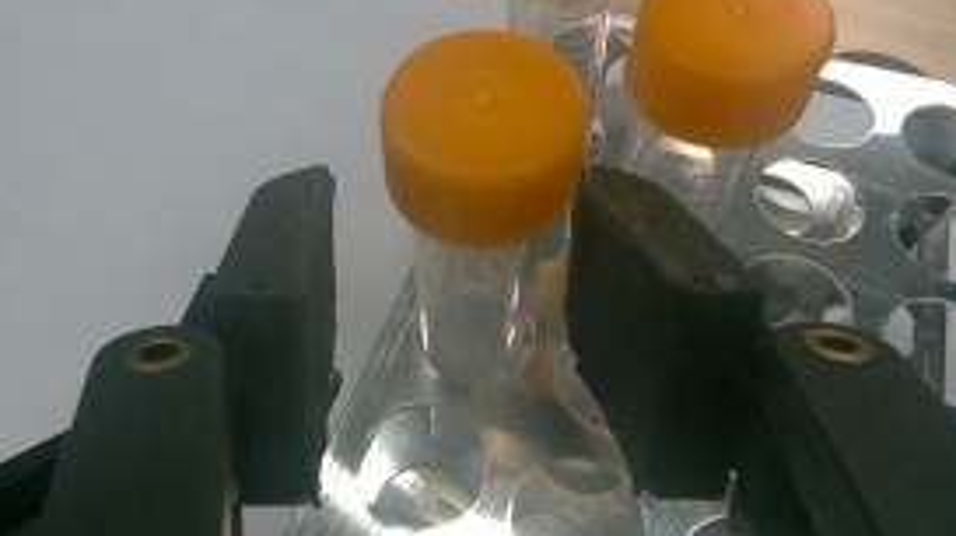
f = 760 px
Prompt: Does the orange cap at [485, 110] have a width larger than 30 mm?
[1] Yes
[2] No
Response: 2

